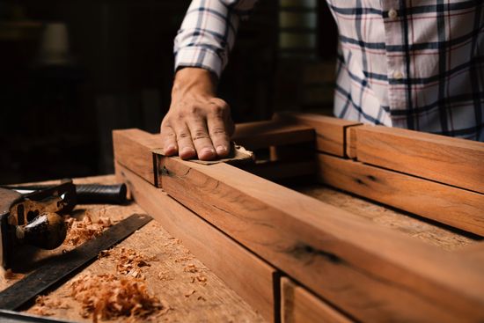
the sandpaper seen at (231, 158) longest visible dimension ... 135 mm
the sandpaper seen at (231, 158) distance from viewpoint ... 1132 mm
